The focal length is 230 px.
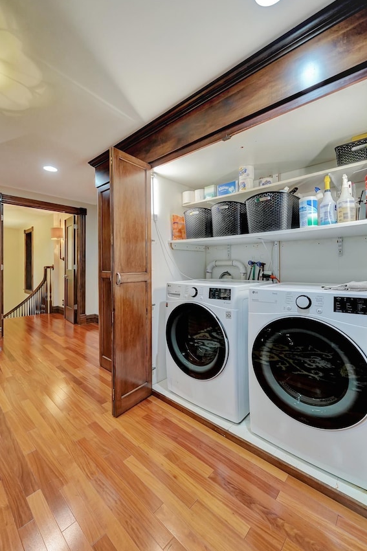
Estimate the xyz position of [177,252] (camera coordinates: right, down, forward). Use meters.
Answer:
(-0.07, -0.23, 2.41)

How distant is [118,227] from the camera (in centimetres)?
173

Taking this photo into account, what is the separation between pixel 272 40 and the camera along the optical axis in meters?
1.21

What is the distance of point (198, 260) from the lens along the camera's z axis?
266cm

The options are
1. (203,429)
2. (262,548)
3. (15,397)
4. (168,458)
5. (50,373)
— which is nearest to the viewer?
(262,548)

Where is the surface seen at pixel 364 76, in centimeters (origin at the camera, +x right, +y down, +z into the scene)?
(79, -88, 109)

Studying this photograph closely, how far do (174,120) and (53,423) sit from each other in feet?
7.86

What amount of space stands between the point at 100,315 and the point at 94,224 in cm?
246

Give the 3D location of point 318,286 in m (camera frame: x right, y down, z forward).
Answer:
(0.90, 0.08, 1.60)

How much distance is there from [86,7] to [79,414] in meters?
2.43

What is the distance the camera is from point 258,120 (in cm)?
137

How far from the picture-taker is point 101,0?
3.34 ft

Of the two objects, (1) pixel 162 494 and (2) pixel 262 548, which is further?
(1) pixel 162 494

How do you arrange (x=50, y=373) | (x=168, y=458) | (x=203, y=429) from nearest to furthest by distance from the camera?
(x=168, y=458)
(x=203, y=429)
(x=50, y=373)

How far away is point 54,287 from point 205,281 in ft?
15.6

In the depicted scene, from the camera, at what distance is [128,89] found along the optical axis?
151 centimetres

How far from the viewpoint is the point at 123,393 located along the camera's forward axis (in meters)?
1.81

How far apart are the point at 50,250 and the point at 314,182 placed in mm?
5850

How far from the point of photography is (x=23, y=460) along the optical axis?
52.7 inches

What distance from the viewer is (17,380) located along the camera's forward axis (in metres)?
2.30

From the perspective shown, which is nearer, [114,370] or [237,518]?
[237,518]

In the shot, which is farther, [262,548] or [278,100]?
[278,100]

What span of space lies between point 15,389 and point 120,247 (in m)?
1.75
